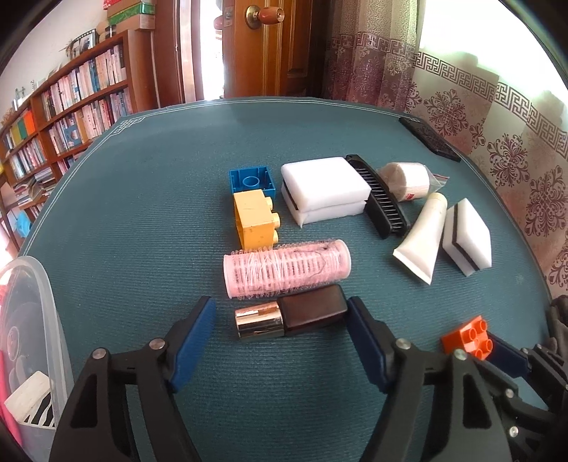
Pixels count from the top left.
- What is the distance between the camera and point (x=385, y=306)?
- 12.3 cm.
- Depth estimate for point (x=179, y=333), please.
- 7.8 cm.
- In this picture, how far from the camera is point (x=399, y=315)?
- 11.9 cm.
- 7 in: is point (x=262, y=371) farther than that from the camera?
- Nope.
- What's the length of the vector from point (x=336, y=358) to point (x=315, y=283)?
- 4.4 cm.
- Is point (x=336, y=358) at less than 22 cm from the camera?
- Yep.
